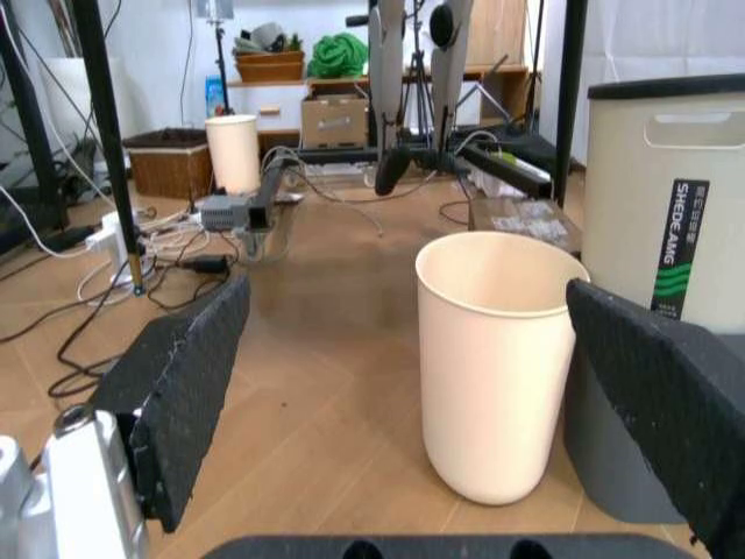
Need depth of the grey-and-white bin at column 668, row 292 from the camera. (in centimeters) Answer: around 41.6 centimeters
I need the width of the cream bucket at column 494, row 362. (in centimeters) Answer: around 19.0 centimeters
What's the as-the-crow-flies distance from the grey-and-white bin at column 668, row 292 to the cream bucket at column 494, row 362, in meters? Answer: around 0.198 meters
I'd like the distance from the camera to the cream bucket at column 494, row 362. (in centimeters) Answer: around 45.1 centimeters
